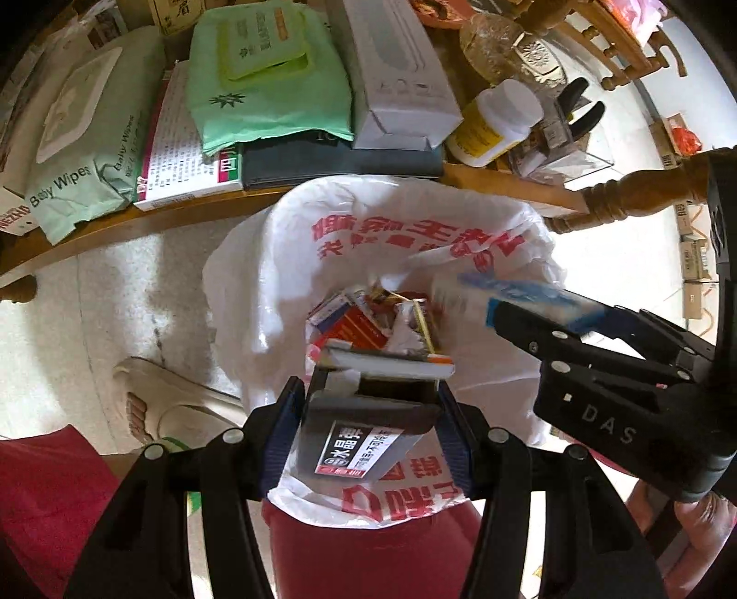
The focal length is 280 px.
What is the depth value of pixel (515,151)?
Somewhere near 8.5 inches.
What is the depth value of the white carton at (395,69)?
Somewhere near 5.2 inches.
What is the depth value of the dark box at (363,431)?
Somewhere near 4.0 inches.
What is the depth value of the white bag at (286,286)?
Somewhere near 6.5 inches.
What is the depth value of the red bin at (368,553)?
Somewhere near 7.8 inches.
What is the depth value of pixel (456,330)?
Somewhere near 11.8 inches.
